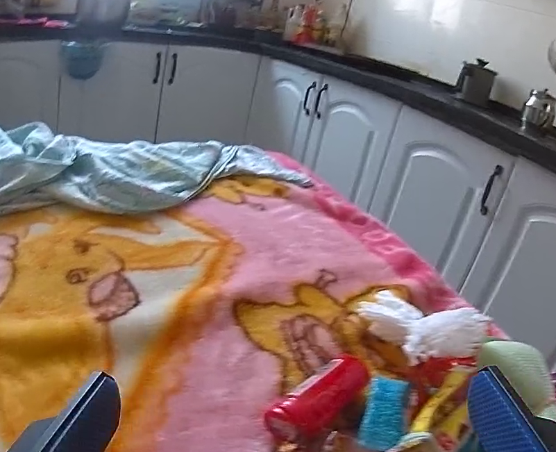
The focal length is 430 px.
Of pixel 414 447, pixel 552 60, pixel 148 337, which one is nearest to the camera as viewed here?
pixel 414 447

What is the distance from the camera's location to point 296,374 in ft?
1.082

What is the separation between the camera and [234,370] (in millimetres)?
319

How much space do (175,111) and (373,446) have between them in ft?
5.466

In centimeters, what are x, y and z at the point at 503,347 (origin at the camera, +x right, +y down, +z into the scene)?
(17.4, 9.1, 28.8)

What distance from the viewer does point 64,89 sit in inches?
56.19

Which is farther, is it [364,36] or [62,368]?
[364,36]

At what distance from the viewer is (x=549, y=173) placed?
2.658 feet

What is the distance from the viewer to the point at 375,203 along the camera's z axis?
130.3 centimetres

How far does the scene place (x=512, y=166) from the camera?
2.926ft

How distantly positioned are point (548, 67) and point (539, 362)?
4.613ft

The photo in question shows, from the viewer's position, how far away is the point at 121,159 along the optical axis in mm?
596

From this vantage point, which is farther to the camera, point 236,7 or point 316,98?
point 236,7

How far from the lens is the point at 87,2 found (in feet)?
4.552

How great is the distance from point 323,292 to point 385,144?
2.962ft

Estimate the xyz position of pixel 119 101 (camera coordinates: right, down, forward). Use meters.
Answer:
(-0.625, -0.503, 1.568)

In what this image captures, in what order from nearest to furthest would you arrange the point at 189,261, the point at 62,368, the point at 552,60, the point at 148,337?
1. the point at 62,368
2. the point at 148,337
3. the point at 189,261
4. the point at 552,60

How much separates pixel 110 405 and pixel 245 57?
1847mm

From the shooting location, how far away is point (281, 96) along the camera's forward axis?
1695 millimetres

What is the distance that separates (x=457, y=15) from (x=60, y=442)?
1935 mm

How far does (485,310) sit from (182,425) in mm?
932

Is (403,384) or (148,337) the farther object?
(148,337)

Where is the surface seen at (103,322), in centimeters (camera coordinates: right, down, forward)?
(-14.3, 7.7, 32.3)
